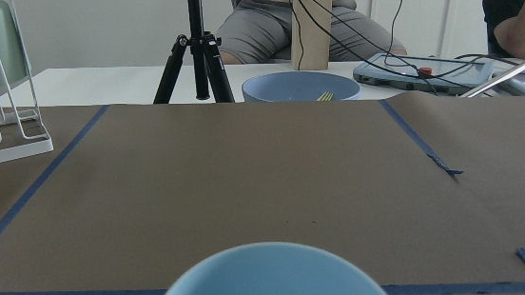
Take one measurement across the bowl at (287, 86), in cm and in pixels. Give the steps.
Actual span ~ 19.6 cm
Opposite edges: (242, 86), (359, 86)
Span in pixels = 359 - 242 = 117 px
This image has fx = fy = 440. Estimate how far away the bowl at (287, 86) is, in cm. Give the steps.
Distance = focal length * actual span / span in pixels = 440 * 19.6 / 117 = 73.7 cm
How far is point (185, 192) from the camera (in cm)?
41.5
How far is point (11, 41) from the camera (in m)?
0.491
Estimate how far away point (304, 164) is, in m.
0.462
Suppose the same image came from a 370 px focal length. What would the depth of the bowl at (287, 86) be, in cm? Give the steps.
Distance = focal length * actual span / span in pixels = 370 * 19.6 / 117 = 62.0 cm
